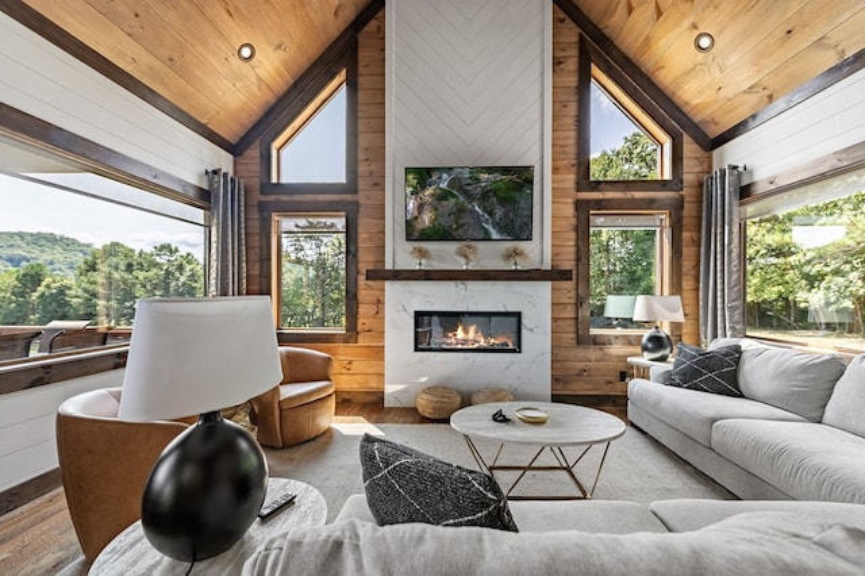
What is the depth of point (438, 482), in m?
0.94
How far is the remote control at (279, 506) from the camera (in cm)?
128.3
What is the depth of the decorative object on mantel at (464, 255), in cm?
427.3
